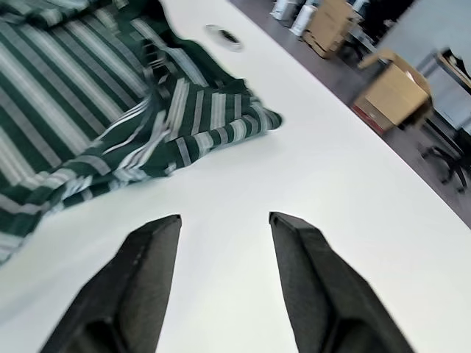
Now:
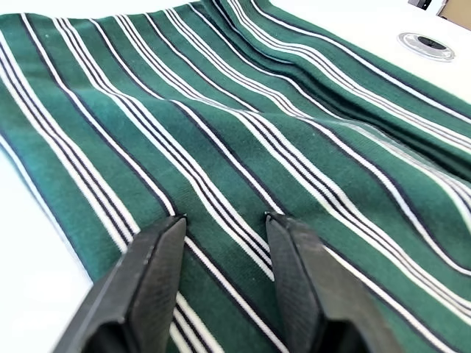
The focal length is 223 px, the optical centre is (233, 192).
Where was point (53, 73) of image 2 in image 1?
out of view
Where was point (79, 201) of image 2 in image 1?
out of view
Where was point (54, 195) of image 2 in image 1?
out of view
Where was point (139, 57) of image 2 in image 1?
out of view
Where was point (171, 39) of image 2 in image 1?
out of view
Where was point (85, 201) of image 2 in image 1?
out of view
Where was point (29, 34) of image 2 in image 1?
out of view
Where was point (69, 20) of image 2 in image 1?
out of view
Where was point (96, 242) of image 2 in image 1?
out of view
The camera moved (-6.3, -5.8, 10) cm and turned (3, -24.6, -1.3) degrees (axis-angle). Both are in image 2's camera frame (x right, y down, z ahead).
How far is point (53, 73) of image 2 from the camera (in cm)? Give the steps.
In image 1: out of view, so can't triangulate
Estimated depth ≈ 13.8 cm
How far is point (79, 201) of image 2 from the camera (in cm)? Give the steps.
In image 1: out of view, so can't triangulate
Estimated depth ≈ 9.6 cm
